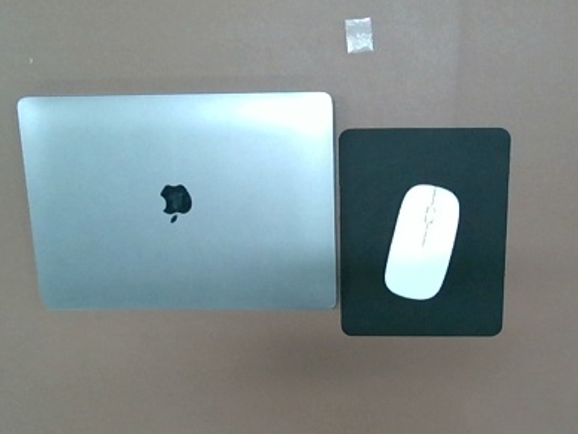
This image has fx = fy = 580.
Prompt: Tell me how wide the laptop is. Answer in metres.
Response: 0.208

Prompt: How far does the laptop extend at its longest, in metres?
Response: 0.300

